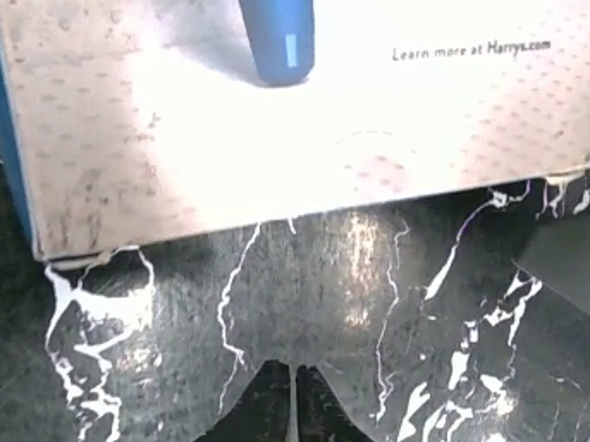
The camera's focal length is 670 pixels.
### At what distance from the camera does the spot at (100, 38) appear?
About 9.5 centimeters.

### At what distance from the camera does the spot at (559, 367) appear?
About 25.4 centimeters.

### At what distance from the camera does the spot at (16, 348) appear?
About 16.3 centimeters.

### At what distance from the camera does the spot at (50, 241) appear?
About 10.1 centimeters.

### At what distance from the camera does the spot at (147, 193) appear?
About 10.3 centimeters.

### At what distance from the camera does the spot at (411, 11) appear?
About 11.3 centimeters.

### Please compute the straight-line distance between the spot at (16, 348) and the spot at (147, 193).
About 8.4 centimeters.

